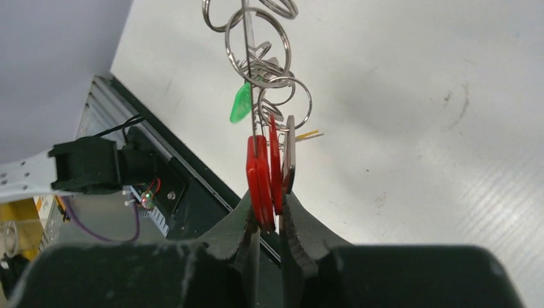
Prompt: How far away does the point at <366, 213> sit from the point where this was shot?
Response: It's roughly 300 millimetres from the lens.

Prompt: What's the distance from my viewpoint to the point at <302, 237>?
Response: Somewhere near 78 millimetres.

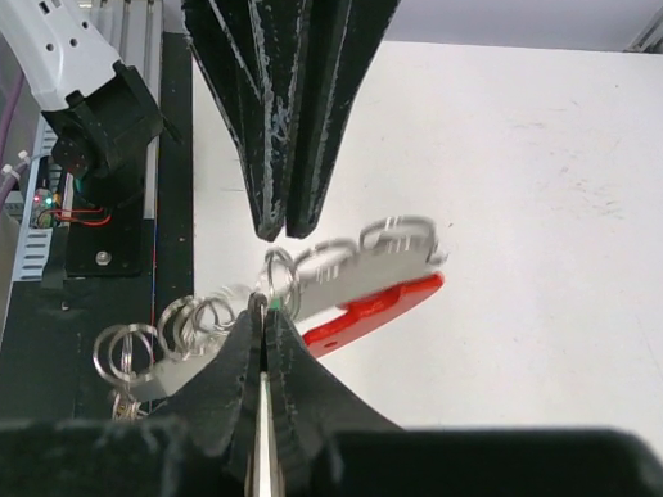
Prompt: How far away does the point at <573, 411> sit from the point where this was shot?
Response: It's roughly 525 millimetres from the lens.

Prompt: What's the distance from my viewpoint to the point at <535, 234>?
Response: Somewhere near 623 millimetres.

